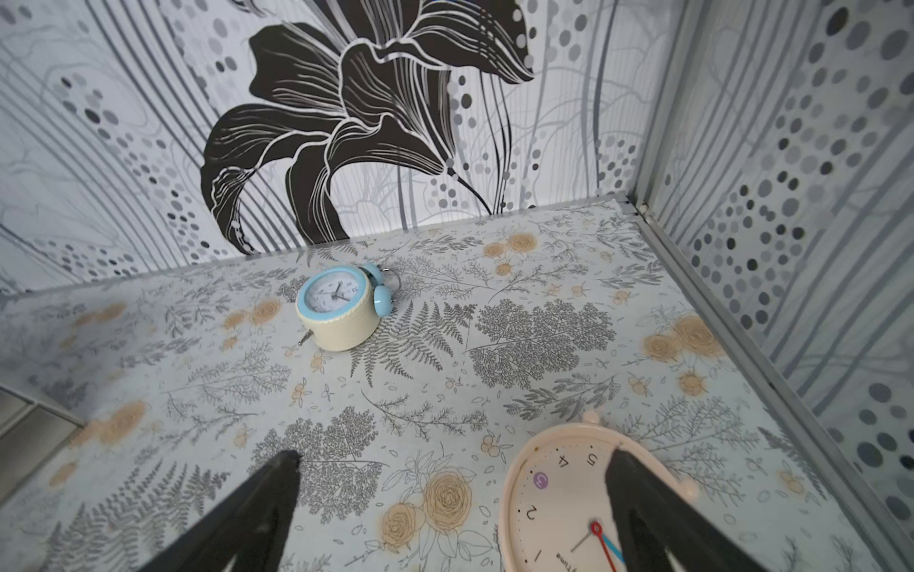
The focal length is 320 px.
fingertips to the clock seen at (553, 495) along approach axis = 7.6 centimeters
the clock seen at (553, 495) left-right relation to gripper = Right
